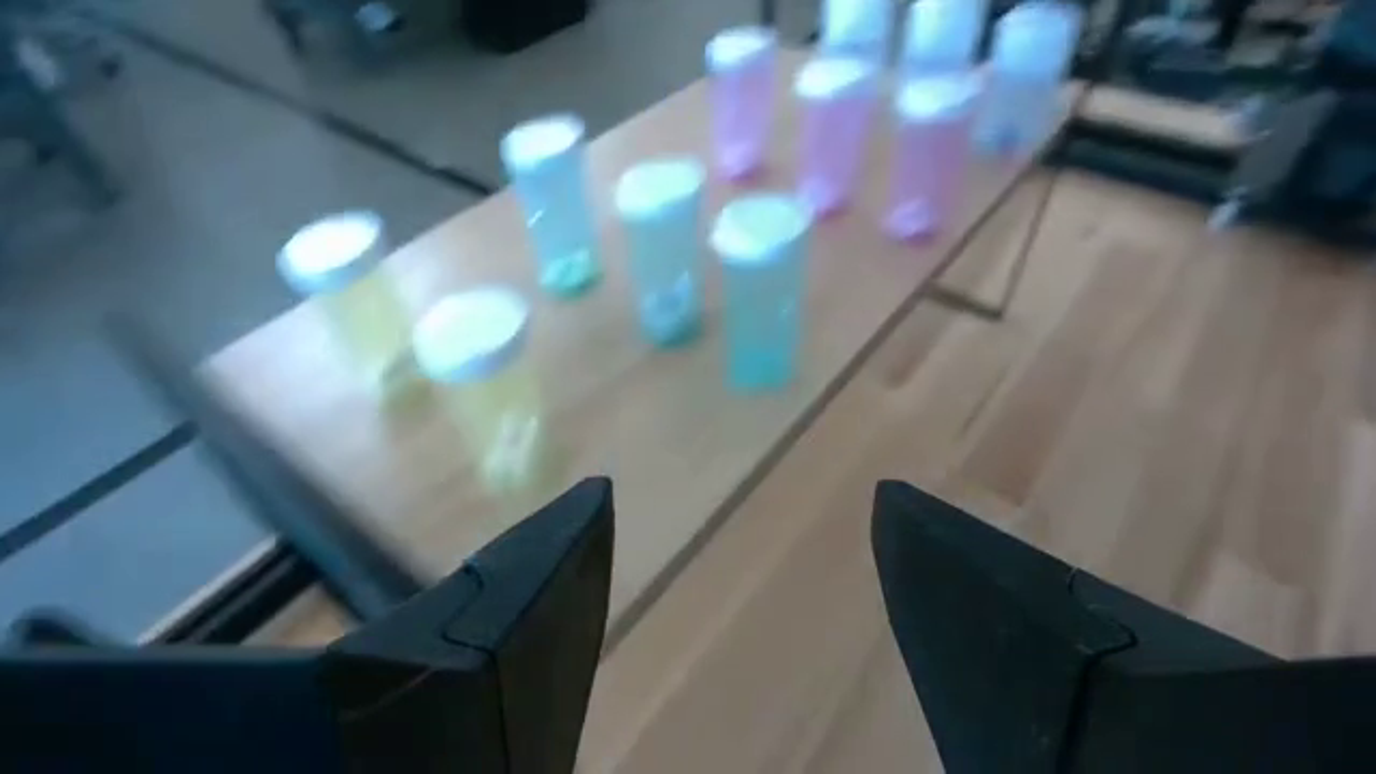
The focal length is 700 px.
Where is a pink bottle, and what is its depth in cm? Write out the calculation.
Pixel: (742, 46)
Opposite edges: (712, 103), (770, 103)
Span in pixels = 770 − 712 = 58 px
Real span ≈ 2.8 cm
Depth = focal length × real span / span in pixels = 700 × 2.8 / 58 = 33.8 cm
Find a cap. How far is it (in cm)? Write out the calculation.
Pixel: (762, 222)
Opposite edges: (714, 230), (807, 230)
Span in pixels = 807 − 714 = 93 px
Real span ≈ 2.7 cm
Depth = focal length × real span / span in pixels = 700 × 2.7 / 93 = 20.3 cm
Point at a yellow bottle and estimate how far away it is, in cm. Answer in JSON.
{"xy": [332, 254], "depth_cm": 22.6}
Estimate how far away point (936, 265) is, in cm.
28.4
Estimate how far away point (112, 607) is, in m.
1.268
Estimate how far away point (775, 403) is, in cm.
23.5
